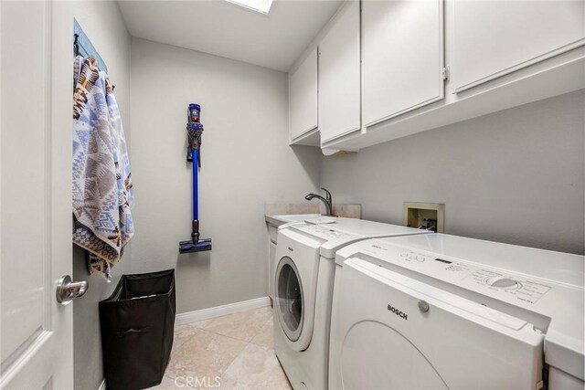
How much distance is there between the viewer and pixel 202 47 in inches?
71.8

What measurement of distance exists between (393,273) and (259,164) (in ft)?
5.44

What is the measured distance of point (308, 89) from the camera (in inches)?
72.1

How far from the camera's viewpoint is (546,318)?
380 millimetres

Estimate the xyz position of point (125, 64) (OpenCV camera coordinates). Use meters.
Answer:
(-1.18, -0.92, 1.56)

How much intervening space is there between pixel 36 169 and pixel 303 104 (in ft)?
5.72

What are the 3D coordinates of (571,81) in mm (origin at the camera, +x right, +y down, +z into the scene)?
(909, -369, 719)

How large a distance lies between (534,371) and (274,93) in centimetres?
227

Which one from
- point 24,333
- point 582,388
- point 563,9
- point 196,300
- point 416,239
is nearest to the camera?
point 582,388

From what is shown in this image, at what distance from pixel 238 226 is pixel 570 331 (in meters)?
1.91

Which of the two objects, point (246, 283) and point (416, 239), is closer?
point (416, 239)

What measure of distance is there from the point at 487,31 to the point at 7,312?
4.57 feet

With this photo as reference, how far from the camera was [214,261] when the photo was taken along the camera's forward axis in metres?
1.92

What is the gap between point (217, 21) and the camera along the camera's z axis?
5.01 feet

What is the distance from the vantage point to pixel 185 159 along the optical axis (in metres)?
1.83

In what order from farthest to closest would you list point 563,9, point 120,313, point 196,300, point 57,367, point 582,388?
1. point 196,300
2. point 120,313
3. point 563,9
4. point 57,367
5. point 582,388

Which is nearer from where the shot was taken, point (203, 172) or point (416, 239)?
point (416, 239)

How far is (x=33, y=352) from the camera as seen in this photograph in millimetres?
420

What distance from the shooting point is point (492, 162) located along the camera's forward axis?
3.34 feet

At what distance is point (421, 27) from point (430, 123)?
1.42 feet

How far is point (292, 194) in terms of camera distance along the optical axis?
2227 millimetres

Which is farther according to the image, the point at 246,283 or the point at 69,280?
the point at 246,283

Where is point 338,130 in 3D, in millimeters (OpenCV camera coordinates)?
(307, -431, 1467)
